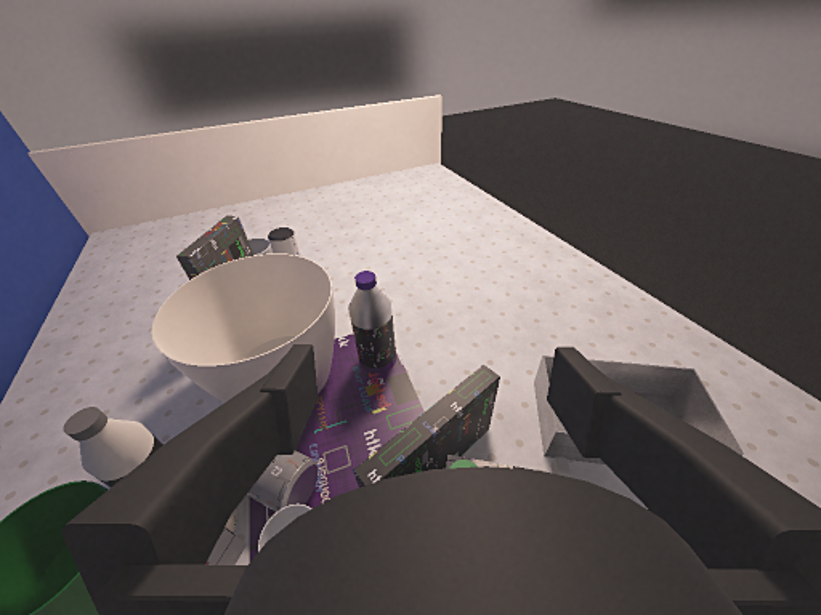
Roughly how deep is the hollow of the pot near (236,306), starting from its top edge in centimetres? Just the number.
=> 16.1
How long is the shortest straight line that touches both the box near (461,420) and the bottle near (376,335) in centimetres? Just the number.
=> 15.9
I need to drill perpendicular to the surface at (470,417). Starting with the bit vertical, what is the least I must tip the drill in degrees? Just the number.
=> 90
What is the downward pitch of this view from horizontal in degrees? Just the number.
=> 41
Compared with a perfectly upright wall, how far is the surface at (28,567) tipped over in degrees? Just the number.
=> 7
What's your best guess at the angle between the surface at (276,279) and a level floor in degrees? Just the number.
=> 81
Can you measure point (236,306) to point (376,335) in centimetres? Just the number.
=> 26.0
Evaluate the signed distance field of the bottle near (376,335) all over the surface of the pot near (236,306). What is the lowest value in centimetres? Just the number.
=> 2.0
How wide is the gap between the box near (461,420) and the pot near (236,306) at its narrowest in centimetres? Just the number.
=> 16.2
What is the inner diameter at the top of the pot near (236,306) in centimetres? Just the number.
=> 23.3
